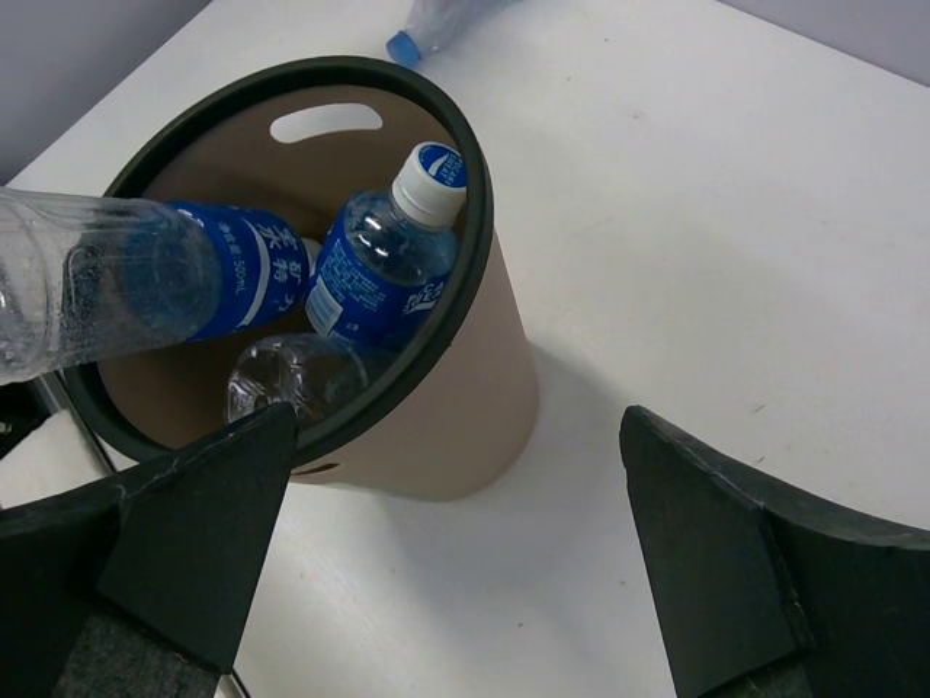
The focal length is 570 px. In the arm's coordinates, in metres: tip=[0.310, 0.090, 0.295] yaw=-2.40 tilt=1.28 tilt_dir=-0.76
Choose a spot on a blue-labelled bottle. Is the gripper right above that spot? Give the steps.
Blue-labelled bottle: at (388, 250)
Going straight down, the gripper lands at: (560, 525)
Gap right in the picture: about -0.051 m
Gap up in the picture: about 0.098 m
Picture right, in the arm's axes = (cos(yaw), sin(yaw)) = (cos(-2.40), sin(-2.40)) = (-0.737, -0.675)
Picture up, in the arm's axes = (-sin(yaw), cos(yaw)) = (0.675, -0.737)
Move = gap right * picture right + gap up * picture up = -0.051 * (-0.737, -0.675) + 0.098 * (0.675, -0.737) = (0.104, -0.038) m
Goal = tip + move = (0.310, 0.090) + (0.104, -0.038) = (0.414, 0.052) m
Distance to move = sqrt(0.104^2 + (-0.038)^2) = 0.111 m
Lined up (within 0.02 m)? 0.111 >= 0.02, so no
